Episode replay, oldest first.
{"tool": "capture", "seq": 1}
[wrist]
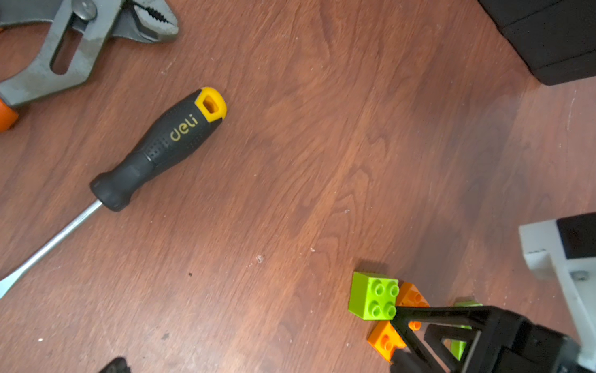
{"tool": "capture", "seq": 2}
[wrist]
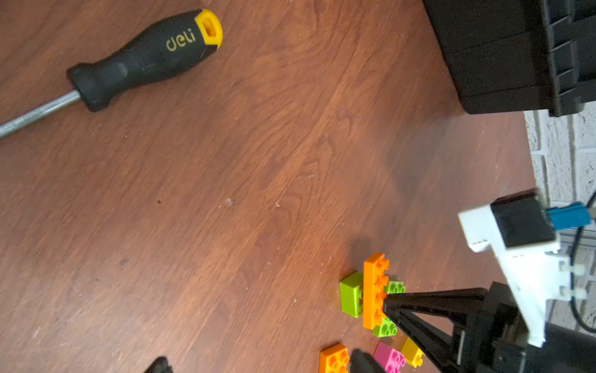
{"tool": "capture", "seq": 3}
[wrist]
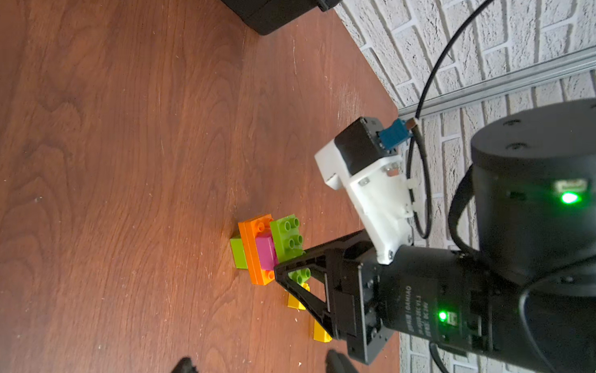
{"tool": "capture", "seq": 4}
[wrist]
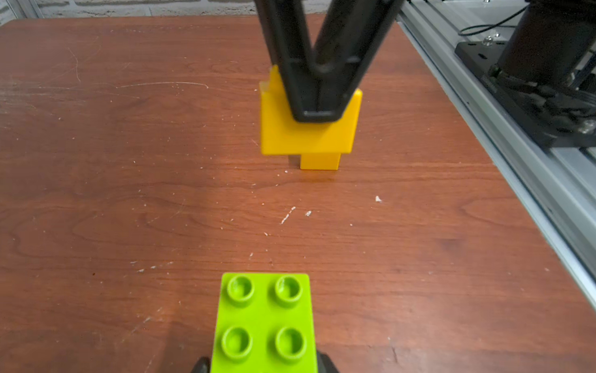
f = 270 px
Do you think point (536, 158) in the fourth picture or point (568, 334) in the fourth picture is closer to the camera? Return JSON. {"value": "point (568, 334) in the fourth picture"}
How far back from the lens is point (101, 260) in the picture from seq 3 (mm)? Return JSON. {"value_mm": 189}
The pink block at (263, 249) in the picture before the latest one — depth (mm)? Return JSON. {"value_mm": 269}
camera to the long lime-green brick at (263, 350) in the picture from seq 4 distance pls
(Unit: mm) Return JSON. {"value_mm": 83}
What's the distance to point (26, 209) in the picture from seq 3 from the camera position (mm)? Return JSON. {"value_mm": 159}
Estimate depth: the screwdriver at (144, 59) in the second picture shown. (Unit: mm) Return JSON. {"value_mm": 142}
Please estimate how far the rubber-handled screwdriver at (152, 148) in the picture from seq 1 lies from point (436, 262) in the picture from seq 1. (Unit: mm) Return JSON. {"value_mm": 283}
